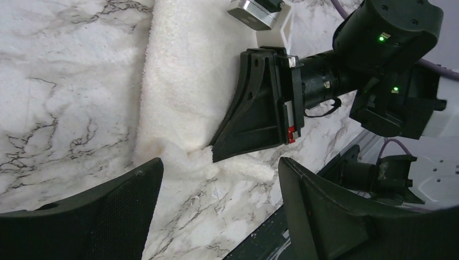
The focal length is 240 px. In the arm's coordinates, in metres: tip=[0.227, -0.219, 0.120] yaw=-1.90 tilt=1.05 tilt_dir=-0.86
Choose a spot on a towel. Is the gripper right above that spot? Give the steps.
Towel: at (200, 38)
Going straight down, the gripper lands at: (160, 151)
Offset right in the picture ≈ 0.047 m
Offset up in the picture ≈ 0.114 m
Picture right, in the arm's axes = (cos(yaw), sin(yaw)) = (cos(-1.90), sin(-1.90)) = (-0.323, -0.946)
Picture up, in the arm's axes = (-sin(yaw), cos(yaw)) = (0.946, -0.323)
Move = offset right × picture right + offset up × picture up = 0.047 × (-0.323, -0.946) + 0.114 × (0.946, -0.323) = (0.093, -0.081) m
Target = tip + move = (0.227, -0.219) + (0.093, -0.081) = (0.320, -0.300) m
Distance to move = √(0.093² + (-0.081)²) = 0.123 m
Lined up (within 0.02 m)? 0.123 ≥ 0.02, so no
